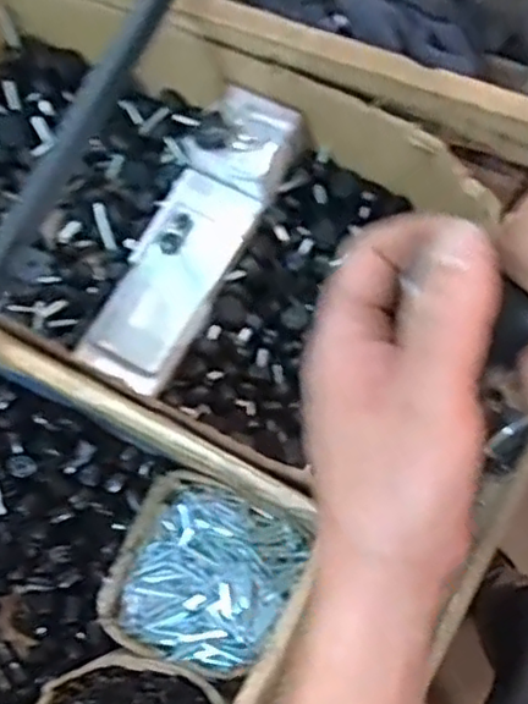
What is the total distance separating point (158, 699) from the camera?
0.629 m

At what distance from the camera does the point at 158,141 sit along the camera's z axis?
864 mm

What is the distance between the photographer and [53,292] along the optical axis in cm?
81.0

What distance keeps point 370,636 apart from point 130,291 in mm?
537

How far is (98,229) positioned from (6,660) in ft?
1.421

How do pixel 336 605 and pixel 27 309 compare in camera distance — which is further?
pixel 27 309

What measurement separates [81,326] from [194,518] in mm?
226

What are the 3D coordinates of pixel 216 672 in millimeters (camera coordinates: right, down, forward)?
(-39, 269, 625)

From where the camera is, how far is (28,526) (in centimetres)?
73.0

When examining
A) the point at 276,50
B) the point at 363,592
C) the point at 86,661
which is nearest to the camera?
the point at 363,592

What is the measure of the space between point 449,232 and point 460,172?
1.521ft

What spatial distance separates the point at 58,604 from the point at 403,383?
525 mm

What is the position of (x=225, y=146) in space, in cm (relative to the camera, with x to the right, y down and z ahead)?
(-3.3, -18.2, 76.7)

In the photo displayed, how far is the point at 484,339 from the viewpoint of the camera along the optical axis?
0.914ft

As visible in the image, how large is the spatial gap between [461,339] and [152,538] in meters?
0.471

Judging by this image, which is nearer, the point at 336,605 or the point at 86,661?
the point at 336,605

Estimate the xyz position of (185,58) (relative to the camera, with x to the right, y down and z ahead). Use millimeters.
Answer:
(-79, -296, 886)

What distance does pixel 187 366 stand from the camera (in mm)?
752

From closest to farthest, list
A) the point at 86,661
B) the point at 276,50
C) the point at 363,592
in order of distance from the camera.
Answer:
the point at 363,592
the point at 86,661
the point at 276,50

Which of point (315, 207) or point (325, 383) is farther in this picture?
point (315, 207)

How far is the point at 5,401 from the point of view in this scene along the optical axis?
75.4 cm

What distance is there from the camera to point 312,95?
0.760m

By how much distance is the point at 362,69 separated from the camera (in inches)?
29.06
